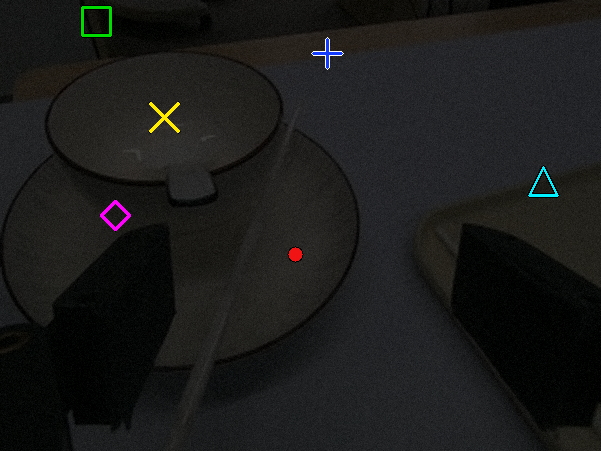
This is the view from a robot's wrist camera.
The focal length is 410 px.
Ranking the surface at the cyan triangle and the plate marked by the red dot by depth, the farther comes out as the surface at the cyan triangle.
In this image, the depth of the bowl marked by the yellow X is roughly 24.1 cm.
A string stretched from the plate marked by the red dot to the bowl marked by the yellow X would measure 11.5 cm.
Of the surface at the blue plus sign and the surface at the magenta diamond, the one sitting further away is the surface at the blue plus sign.
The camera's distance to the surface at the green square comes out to 113.2 cm.
